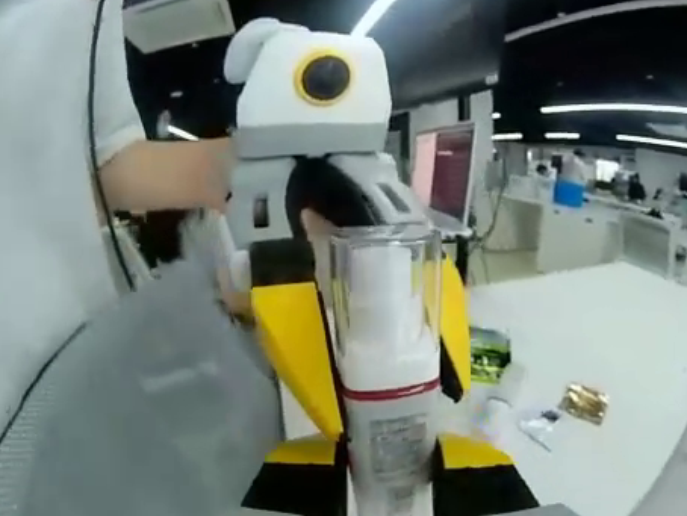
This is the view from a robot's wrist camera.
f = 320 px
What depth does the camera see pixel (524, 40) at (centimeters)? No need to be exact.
263 cm
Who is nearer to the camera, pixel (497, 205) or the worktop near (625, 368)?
the worktop near (625, 368)
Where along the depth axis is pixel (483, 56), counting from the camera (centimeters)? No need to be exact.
45 cm
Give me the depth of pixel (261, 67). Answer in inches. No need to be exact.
5 in
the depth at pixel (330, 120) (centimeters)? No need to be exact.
14 cm
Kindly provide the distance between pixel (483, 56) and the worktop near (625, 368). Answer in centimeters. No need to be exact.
58 cm
